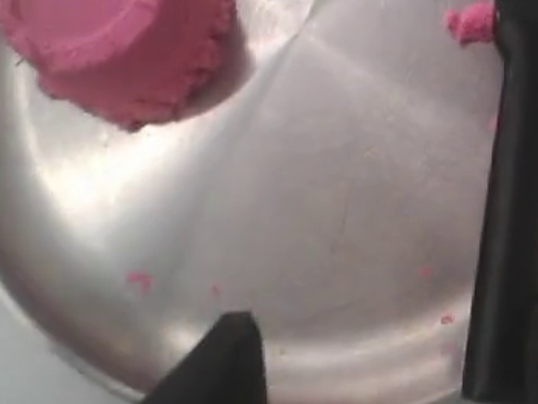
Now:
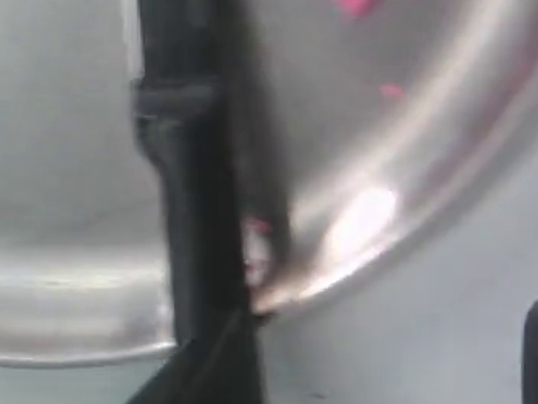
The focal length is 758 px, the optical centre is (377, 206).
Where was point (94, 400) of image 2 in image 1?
out of view
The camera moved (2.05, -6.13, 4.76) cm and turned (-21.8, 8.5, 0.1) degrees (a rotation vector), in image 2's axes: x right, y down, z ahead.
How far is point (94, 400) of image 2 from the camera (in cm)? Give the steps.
Match in image 1: out of view, so can't triangulate
Depth: about 20.0 cm
